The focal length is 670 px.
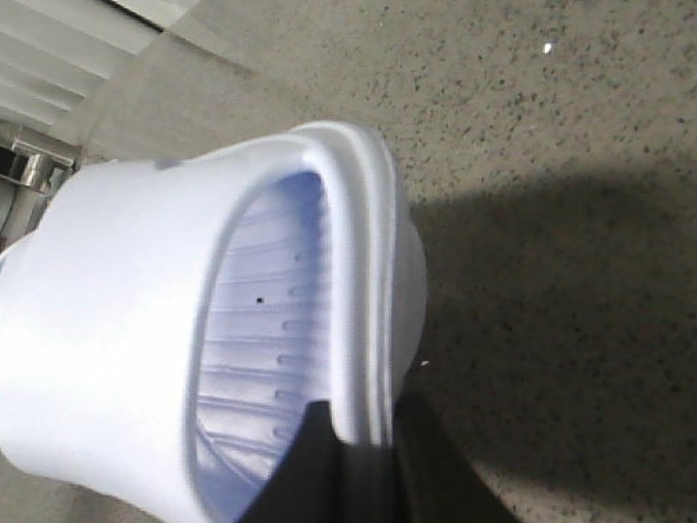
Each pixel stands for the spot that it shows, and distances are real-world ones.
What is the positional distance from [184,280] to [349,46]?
0.329 m

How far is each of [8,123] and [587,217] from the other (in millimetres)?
1602

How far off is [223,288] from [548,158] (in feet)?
0.472

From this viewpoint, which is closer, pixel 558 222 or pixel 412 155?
pixel 558 222

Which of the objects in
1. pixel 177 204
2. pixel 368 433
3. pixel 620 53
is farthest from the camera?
pixel 620 53

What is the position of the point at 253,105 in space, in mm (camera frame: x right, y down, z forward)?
(-73, -121, 529)

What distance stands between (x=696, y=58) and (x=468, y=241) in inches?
4.01

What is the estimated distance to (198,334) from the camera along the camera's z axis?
12.3 centimetres

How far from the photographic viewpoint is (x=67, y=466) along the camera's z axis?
158mm

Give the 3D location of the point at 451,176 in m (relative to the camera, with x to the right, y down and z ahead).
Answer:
(0.045, -0.037, 0.296)

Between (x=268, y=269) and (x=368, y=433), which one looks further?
(x=268, y=269)

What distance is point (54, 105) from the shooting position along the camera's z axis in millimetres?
1369

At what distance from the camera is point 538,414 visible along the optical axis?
21.7cm

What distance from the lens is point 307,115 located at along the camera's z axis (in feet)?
1.443

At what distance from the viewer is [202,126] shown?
0.624m

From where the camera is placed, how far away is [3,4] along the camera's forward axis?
37.44 inches

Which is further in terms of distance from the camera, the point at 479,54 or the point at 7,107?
the point at 7,107

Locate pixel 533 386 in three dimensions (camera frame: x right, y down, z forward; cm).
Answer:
(6.1, 4.1, 22.3)

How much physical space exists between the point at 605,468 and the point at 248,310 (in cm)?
11.3

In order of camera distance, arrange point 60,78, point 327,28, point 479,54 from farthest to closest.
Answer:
point 60,78
point 327,28
point 479,54

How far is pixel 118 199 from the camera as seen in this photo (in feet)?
0.508

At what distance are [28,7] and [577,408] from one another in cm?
96.9

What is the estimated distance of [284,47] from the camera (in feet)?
1.698
